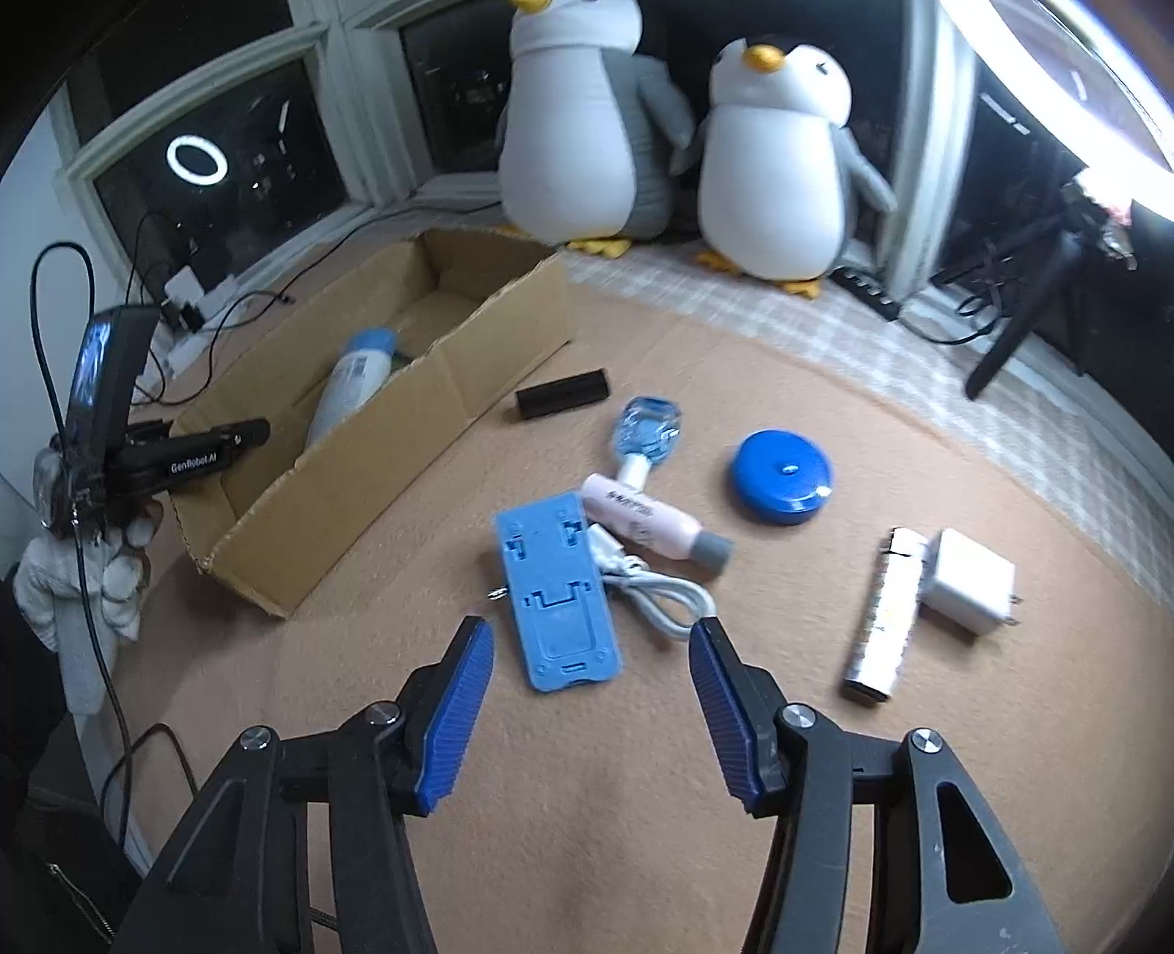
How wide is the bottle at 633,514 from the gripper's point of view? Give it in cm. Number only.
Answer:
1.9
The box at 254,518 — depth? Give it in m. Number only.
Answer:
0.153
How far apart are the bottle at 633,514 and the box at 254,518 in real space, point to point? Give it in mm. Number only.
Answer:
163
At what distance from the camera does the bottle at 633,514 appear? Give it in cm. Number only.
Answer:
19.0
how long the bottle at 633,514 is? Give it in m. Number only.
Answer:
0.070
